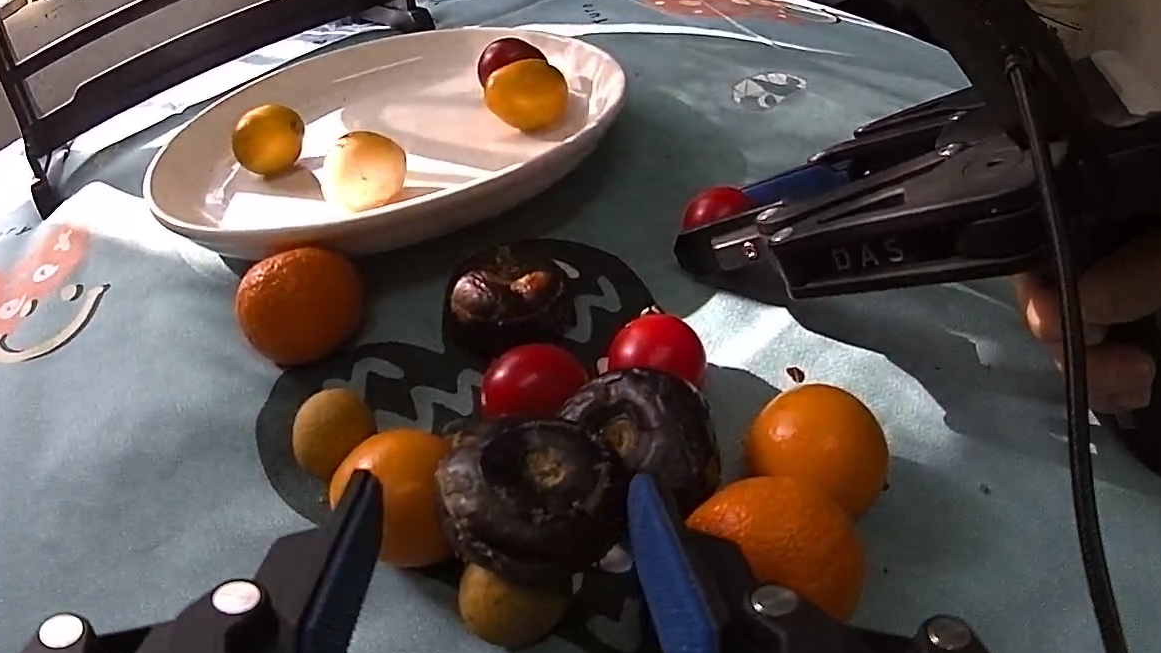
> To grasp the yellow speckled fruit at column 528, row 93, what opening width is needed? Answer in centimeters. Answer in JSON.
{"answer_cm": 4.2}
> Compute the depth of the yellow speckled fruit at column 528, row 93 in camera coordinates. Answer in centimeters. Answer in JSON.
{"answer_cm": 28.8}
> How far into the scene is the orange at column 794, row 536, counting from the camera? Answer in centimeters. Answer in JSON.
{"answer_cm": 10.9}
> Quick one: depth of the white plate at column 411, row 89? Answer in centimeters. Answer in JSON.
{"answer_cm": 38.2}
